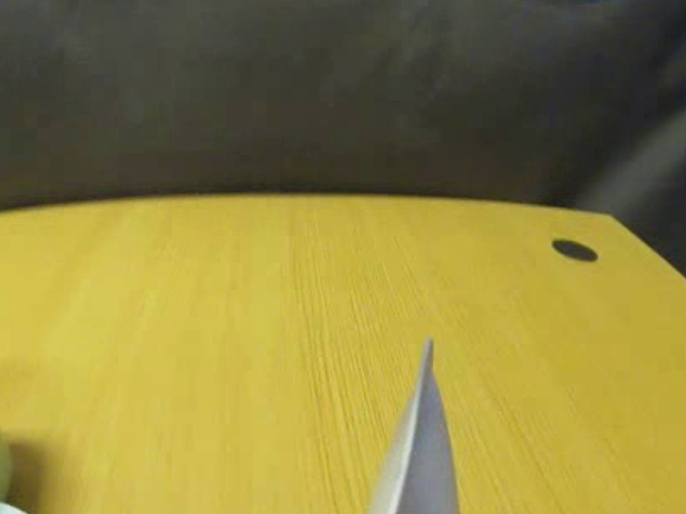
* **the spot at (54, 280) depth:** 17.5 in
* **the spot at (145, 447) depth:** 10.9 in
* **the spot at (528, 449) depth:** 11.4 in
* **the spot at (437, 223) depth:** 23.7 in
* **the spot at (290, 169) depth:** 25.0 in
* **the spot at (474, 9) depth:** 21.6 in
